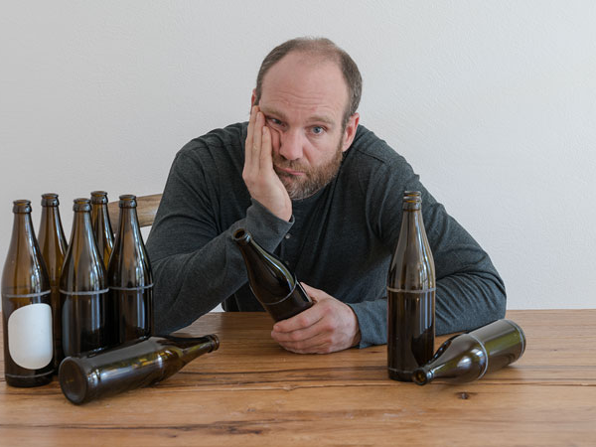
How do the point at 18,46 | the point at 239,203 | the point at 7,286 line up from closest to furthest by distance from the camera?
1. the point at 7,286
2. the point at 239,203
3. the point at 18,46

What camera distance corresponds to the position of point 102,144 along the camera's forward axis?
2.31m

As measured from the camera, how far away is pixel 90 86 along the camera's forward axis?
2.27 meters

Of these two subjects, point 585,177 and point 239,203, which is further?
point 585,177

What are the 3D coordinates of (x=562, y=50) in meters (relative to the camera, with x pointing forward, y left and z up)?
(2.32, -0.89, 0.59)

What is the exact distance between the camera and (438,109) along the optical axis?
2.32 metres

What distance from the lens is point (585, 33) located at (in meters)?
2.32

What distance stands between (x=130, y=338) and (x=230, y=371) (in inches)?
6.2

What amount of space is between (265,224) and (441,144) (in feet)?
3.97

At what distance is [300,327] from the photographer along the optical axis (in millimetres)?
1132

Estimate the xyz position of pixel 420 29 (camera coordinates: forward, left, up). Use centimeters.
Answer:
(229, -41, 65)

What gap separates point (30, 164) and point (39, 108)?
7.4 inches

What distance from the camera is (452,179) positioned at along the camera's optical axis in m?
2.35

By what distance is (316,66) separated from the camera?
1470 millimetres

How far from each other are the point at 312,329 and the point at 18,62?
1.62 metres

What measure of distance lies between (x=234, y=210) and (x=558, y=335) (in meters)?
0.78

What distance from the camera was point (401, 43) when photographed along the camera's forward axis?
7.53 feet

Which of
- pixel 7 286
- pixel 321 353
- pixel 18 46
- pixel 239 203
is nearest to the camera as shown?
pixel 7 286

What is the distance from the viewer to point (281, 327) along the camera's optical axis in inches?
44.7

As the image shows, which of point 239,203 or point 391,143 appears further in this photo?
point 391,143

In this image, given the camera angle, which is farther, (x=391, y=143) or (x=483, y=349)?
(x=391, y=143)

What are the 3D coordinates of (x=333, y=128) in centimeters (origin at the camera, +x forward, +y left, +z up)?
(150, -8, 21)

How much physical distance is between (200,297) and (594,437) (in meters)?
0.71
